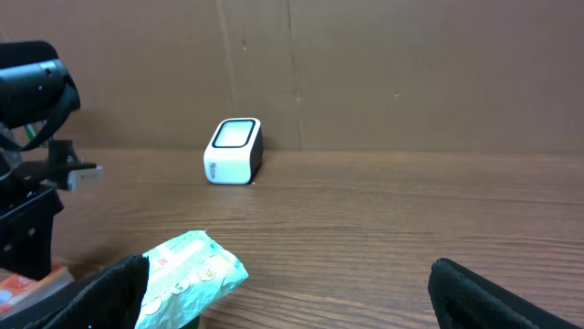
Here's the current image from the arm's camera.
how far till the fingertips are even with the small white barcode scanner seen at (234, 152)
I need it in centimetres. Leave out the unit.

41.0

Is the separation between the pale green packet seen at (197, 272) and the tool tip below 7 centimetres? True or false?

False

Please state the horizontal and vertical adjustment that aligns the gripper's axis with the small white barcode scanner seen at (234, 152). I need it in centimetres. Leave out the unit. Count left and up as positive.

(+10.0, -12.8)

